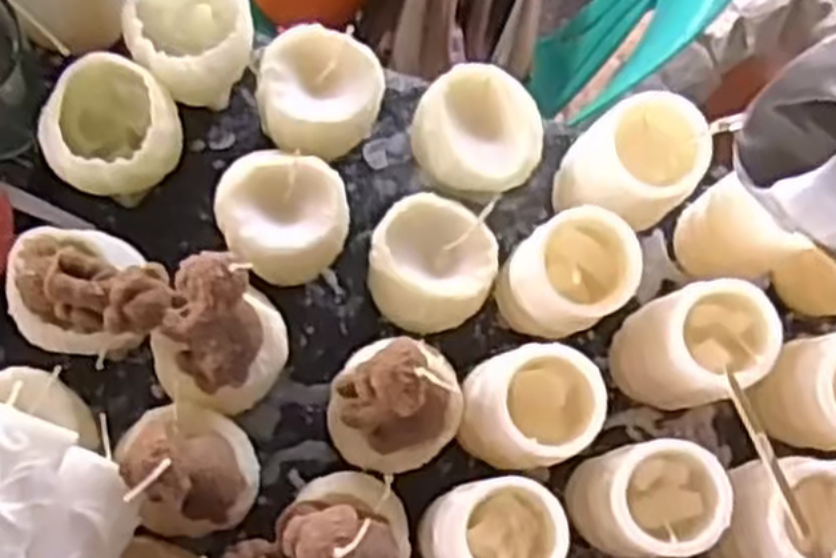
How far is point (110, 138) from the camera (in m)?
0.557
